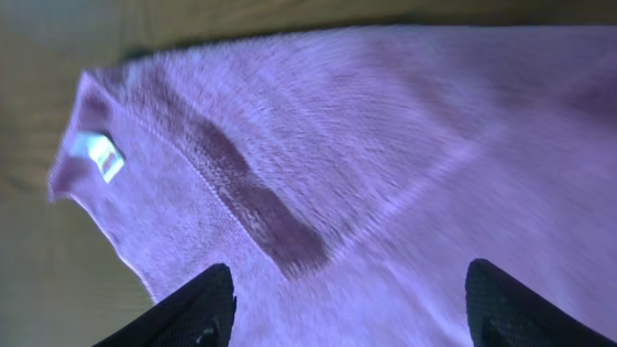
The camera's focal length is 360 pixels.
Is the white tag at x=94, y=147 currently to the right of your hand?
No
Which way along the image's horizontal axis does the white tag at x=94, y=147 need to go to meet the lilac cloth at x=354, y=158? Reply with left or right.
right
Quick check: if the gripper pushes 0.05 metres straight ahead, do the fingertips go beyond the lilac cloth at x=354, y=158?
No
